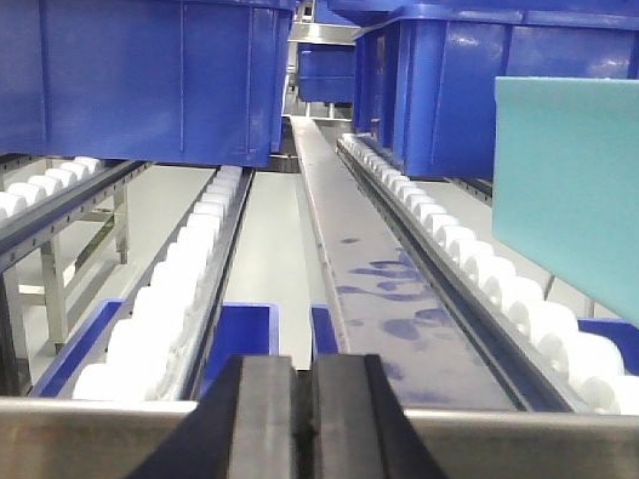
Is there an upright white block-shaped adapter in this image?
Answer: no
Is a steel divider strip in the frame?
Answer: yes
